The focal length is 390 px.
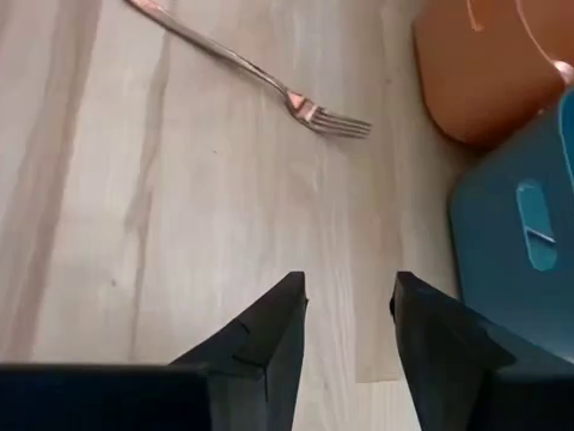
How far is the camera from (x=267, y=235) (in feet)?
0.867

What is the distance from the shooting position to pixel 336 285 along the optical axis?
271 millimetres

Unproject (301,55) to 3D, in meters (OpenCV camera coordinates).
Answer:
(0.013, -0.133, 0.322)

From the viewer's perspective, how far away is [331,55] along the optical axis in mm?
334

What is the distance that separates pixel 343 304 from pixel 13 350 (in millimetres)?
188

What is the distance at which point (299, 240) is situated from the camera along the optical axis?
0.890ft

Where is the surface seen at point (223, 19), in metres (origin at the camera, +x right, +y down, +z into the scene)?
(-0.049, -0.152, 0.305)

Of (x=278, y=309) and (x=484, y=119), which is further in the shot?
(x=484, y=119)

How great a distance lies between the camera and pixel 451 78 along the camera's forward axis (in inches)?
12.57

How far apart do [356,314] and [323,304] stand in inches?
1.05

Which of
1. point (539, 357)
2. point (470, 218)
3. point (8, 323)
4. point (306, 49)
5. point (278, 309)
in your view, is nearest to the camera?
point (539, 357)

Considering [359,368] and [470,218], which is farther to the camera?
[470,218]

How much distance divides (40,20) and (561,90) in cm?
34.6

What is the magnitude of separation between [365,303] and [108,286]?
166mm

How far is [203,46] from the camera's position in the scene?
289 mm

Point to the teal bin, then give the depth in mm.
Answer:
(565, 228), 212 mm

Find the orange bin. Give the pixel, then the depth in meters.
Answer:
[504,60], 0.267 meters

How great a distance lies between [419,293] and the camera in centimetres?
8.7

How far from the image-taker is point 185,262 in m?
0.241
